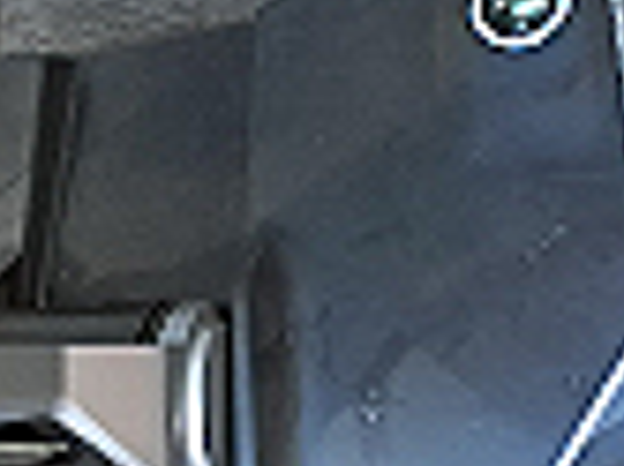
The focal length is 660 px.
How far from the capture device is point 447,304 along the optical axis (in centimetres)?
42.1

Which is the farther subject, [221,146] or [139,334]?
[221,146]

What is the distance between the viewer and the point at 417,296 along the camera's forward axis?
0.426 m

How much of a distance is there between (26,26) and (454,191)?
2.311 ft

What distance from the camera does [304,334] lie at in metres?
0.433

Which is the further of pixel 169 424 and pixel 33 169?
pixel 33 169

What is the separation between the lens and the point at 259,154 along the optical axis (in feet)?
1.550

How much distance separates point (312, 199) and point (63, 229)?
21.4 cm

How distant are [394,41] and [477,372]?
8.77 inches

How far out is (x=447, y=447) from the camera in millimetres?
398

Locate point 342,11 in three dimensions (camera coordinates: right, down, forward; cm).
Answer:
(1.9, -15.6, 48.4)

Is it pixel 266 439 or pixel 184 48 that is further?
pixel 184 48

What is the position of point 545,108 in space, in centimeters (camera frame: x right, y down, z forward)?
(13.7, -7.4, 43.5)

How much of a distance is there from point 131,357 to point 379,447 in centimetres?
17.0

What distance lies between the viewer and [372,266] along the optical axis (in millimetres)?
436

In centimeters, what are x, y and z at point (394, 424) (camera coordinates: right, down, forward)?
(4.8, 11.5, 40.6)

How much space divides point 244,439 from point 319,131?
21.3 centimetres

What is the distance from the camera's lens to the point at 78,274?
19.74 inches

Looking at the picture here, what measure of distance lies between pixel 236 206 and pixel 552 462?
0.258 meters

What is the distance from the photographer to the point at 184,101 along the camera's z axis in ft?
1.774

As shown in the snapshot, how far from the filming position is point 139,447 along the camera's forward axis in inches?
12.39
